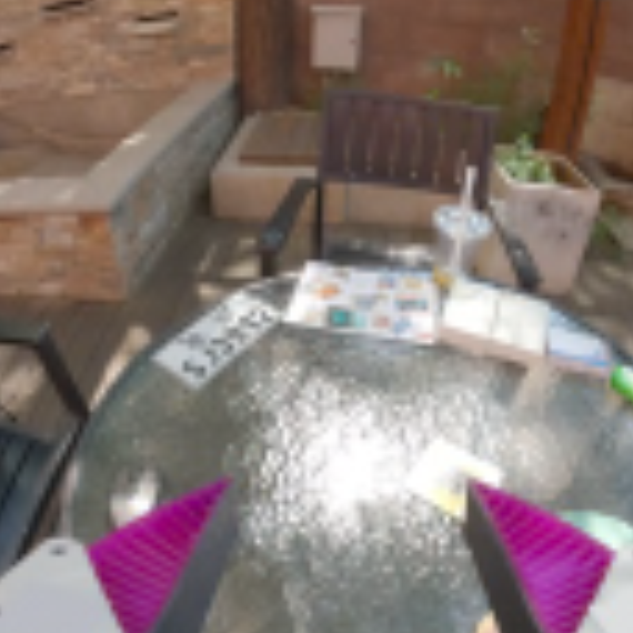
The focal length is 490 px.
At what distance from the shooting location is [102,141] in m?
3.170

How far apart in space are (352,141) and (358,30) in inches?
82.51

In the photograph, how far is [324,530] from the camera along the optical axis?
1.457 feet

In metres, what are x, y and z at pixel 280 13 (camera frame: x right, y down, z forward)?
(-0.271, -1.985, 2.747)

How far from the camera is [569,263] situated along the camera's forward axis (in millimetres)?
1898

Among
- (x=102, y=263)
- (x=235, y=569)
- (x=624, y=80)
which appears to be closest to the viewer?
(x=235, y=569)

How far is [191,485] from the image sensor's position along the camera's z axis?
0.476 m

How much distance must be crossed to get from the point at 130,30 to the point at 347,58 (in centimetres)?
154.1

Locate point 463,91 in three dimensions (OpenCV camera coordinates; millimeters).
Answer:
(1035, -1619, 3112)

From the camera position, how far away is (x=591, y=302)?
6.457ft

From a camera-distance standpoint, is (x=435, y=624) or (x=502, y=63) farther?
(x=502, y=63)

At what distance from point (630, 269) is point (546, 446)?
2.248 m

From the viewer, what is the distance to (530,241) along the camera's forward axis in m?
1.815

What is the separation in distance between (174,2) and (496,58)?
2267 millimetres

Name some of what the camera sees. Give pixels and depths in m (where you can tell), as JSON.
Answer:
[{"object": "round glass table", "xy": [330, 496]}, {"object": "planter", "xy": [546, 208], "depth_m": 1.717}, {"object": "black chair", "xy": [13, 502], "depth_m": 0.734}, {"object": "flat sheet", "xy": [385, 302], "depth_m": 0.716}, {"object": "slim bottle", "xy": [458, 235], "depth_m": 0.679}]

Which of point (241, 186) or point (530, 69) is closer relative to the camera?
point (241, 186)

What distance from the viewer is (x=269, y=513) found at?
1.495 feet

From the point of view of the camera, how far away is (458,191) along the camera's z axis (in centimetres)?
131.6
